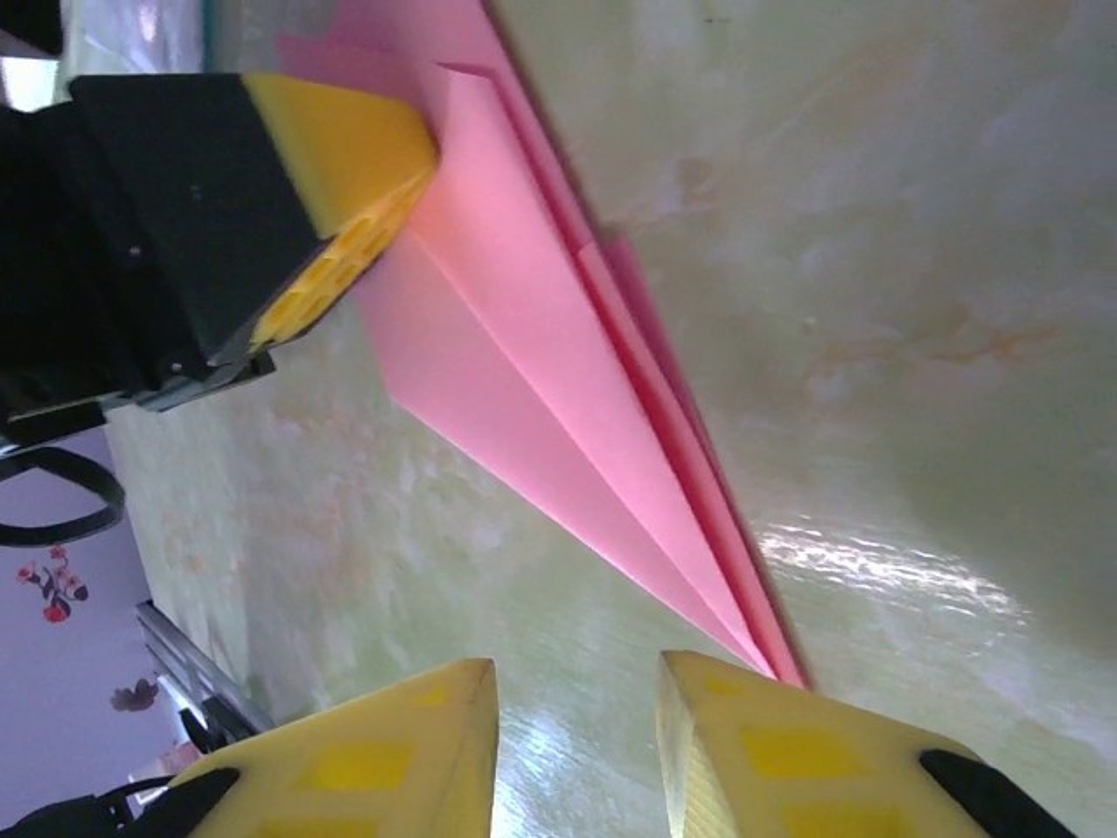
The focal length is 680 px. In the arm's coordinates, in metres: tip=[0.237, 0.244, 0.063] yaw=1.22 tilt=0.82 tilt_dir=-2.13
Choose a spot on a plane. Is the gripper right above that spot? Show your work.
Plane: at (559, 348)
Where the gripper would land: (771, 560)
Error right in the image ≈ -0.052 m
Error up in the image ≈ 0.034 m
Image right, in the arm's axes = (cos(yaw), sin(yaw)) = (cos(1.22), sin(1.22)) = (0.344, 0.939)
Image up, in the arm's axes = (-sin(yaw), cos(yaw)) = (-0.939, 0.344)
Move = error right × image right + error up × image up = -0.052 × (0.344, 0.939) + 0.034 × (-0.939, 0.344) = (-0.050, -0.037) m
New position = tip + move = (0.237, 0.244) + (-0.050, -0.037) = (0.187, 0.207) m
Distance to move = √((-0.050)² + (-0.037)²) = 0.062 m
Lined up (within 0.02 m)? 0.062 ≥ 0.02, so no
